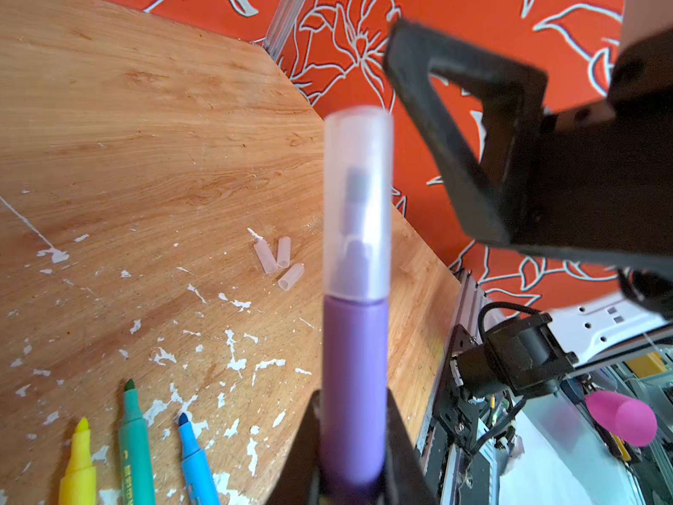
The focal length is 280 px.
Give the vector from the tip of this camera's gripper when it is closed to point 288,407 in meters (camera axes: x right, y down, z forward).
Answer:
(-0.046, 0.084, 0.165)

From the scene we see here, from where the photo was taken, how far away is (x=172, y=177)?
0.321 meters

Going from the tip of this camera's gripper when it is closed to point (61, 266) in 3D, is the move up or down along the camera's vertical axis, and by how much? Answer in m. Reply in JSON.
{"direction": "up", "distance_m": 0.038}

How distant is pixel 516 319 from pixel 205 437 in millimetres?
375

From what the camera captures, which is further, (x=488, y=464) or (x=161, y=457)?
(x=488, y=464)

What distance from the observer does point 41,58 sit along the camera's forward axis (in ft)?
0.990

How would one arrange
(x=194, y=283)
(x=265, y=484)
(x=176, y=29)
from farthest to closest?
(x=176, y=29) → (x=194, y=283) → (x=265, y=484)

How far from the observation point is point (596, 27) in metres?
0.450

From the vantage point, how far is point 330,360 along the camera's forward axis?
65 millimetres

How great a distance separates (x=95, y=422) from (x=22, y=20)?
411 millimetres

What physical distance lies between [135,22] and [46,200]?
0.363 m

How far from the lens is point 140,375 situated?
0.696ft

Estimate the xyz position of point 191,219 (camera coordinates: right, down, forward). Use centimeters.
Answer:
(-15.5, -3.4, 30.7)

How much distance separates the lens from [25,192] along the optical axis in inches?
9.01

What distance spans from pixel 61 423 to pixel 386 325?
0.224m

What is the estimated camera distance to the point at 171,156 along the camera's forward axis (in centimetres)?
33.7

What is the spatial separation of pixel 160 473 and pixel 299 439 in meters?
0.180

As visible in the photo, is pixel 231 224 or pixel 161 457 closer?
pixel 161 457

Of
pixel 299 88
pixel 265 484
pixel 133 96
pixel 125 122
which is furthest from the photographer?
pixel 299 88

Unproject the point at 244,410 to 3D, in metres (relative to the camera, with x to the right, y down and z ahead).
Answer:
(-0.076, 0.122, 0.239)

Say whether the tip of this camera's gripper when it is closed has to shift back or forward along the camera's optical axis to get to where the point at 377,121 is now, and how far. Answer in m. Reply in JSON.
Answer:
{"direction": "back", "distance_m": 0.039}

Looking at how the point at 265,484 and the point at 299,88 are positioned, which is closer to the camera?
the point at 265,484

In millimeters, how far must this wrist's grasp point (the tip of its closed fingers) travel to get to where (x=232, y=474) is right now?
174

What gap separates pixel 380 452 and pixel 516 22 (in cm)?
69.7

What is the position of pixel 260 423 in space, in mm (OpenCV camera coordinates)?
(-63, 133, 242)

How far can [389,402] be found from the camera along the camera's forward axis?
87 mm

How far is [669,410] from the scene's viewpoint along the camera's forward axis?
903 mm
